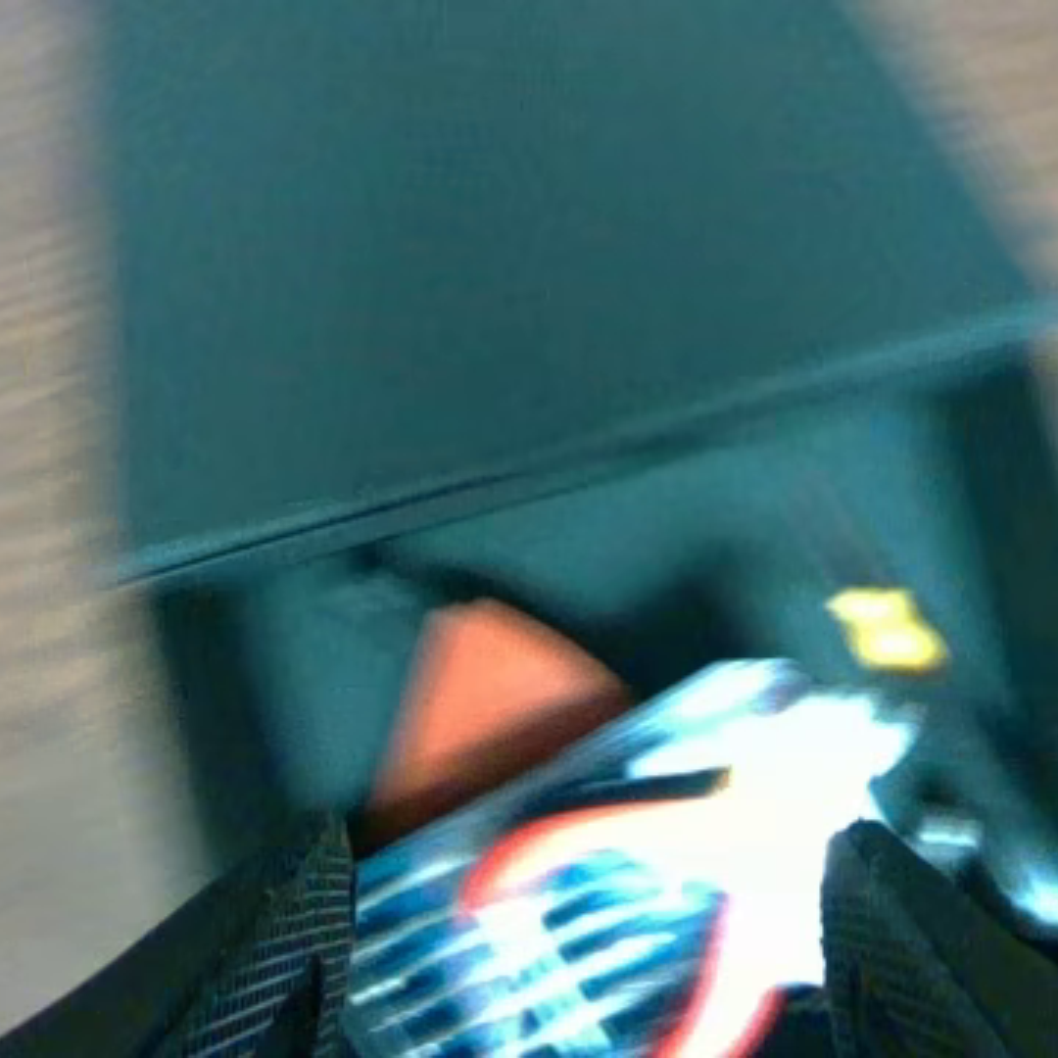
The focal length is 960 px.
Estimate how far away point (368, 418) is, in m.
0.188
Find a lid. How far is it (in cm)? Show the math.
Pixel: (533, 230)
Edges: (118, 287), (1002, 247)
Span in pixels = √((1002 - 118)² + (287 - 247)²) = 885 px
Actual span ≈ 18.9 cm
Distance = focal length × actual span / span in pixels = 960 × 18.9 / 885 = 20.5 cm
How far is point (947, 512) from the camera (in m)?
0.266
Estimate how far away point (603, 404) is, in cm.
18.6
